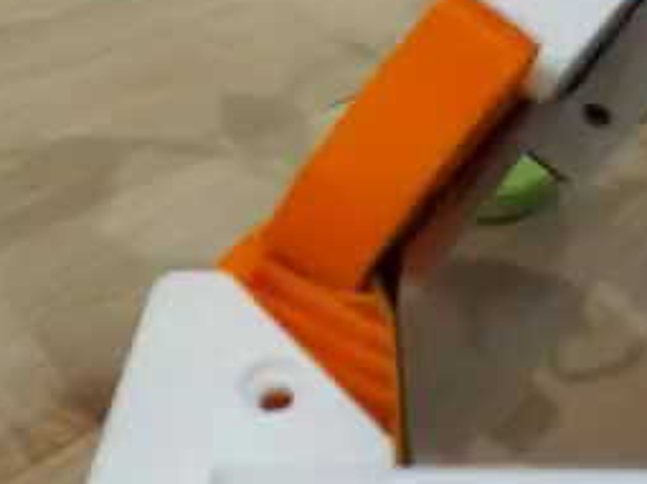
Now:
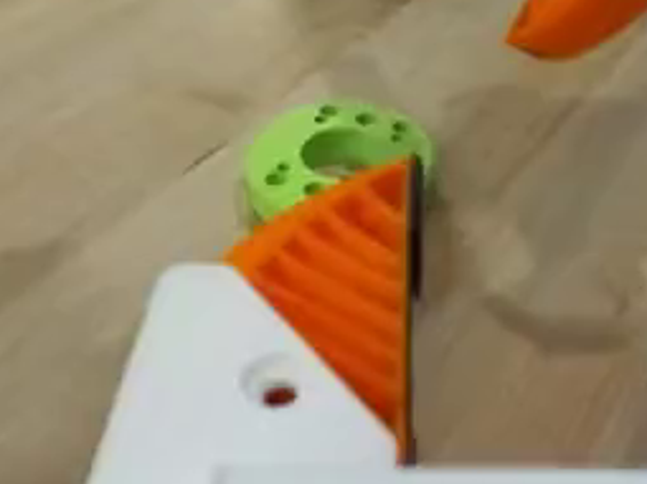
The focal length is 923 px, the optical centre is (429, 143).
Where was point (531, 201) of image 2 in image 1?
[646, 221]
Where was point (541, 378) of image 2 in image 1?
[626, 389]
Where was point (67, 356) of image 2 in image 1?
[188, 246]
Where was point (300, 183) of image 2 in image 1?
hidden
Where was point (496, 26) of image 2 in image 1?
hidden
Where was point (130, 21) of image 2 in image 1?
out of view
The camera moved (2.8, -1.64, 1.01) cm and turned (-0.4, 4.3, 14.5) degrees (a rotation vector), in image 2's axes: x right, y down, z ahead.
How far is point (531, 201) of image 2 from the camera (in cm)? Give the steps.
In image 1: (646, 221)
Lens distortion: small
Without the rotation = (646, 221) rotated by (0.4, -4.3, -14.5) degrees = (586, 166)
Shift in x = 586 - 531 = 55 px
Pixels from centre = 586 - 429 = 157 px
Depth = (focal length * move right - pixels from centre * move ahead) / shift = (923 * 2.8 - 157 * 1.01) / 55 = (2584.4 - 158.57) / 55 = 2425.83 / 55 = 44.1 cm
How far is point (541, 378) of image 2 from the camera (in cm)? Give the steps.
In image 1: (626, 389)
Lens distortion: small
Without the rotation = (626, 389) rotated by (0.4, -4.3, -14.5) degrees = (608, 331)
Shift in x = 608 - 541 = 67 px
Pixels from centre = 608 - 429 = 179 px
Depth = (focal length * move right - pixels from centre * move ahead) / shift = (923 * 2.8 - 179 * 1.01) / 67 = (2584.4 - 180.79) / 67 = 2403.61 / 67 = 35.9 cm
